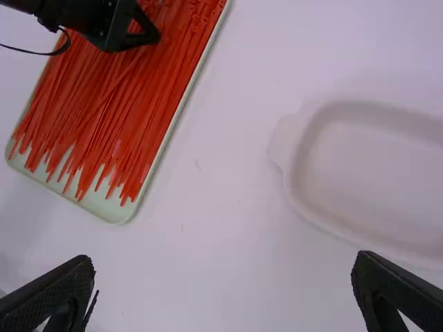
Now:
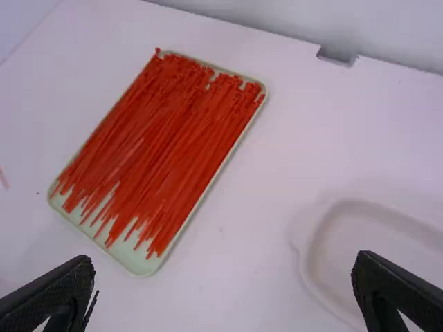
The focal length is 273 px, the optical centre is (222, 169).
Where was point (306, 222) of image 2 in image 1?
[287, 135]
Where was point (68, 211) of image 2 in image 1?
[32, 170]
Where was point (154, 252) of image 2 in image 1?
[128, 197]
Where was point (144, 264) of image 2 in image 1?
[119, 211]
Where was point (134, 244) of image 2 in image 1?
[106, 192]
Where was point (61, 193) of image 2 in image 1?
[21, 152]
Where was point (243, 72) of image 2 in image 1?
out of view
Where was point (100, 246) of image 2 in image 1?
[71, 201]
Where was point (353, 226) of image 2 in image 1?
[343, 134]
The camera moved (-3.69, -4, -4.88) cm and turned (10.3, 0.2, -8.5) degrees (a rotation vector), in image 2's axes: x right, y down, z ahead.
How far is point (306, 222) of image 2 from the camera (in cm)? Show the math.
In image 1: (287, 135)
Lens distortion: small
Corrected for the turn = (287, 135) rotated by (-10.3, -0.2, 8.5) degrees = (286, 194)
Parallax in y = 194 - 222 = -28 px
Pixels from centre = 194 - 169 = 25 px
Depth = (focal length × move down - pixels from centre × move ahead) / parallax = (273 × (-4) - 25 × (-4.88)) / (-28) = (-1092 - (-122)) / (-28) = -970 / (-28) = 34.6 cm
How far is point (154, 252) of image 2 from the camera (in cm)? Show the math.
In image 1: (128, 197)
Lens distortion: small
Corrected for the turn = (128, 197) rotated by (-10.3, -0.2, 8.5) degrees = (117, 233)
Parallax in x = 117 - 154 = -37 px
Pixels from centre = 117 - 222 = -105 px
Depth = (focal length × move right - pixels from centre × move ahead) / parallax = (273 × (-3.69) - (-105) × (-4.88)) / (-37) = (-1007.37 - 512.4) / (-37) = -1519.77 / (-37) = 41.1 cm
